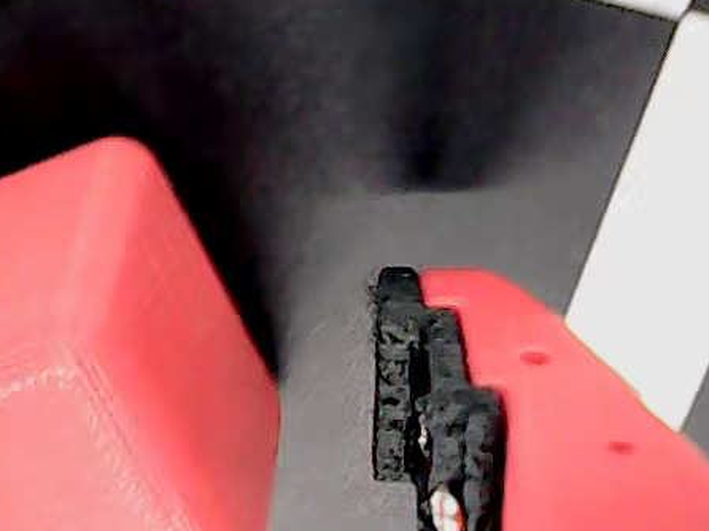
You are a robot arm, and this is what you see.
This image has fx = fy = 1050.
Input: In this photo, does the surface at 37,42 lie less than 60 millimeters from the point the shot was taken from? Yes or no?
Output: no
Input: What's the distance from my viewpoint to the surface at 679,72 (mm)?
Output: 99 millimeters
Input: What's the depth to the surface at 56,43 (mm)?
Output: 101 millimeters
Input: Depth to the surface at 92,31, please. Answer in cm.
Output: 10 centimeters
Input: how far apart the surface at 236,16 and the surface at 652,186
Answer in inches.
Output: 2 inches
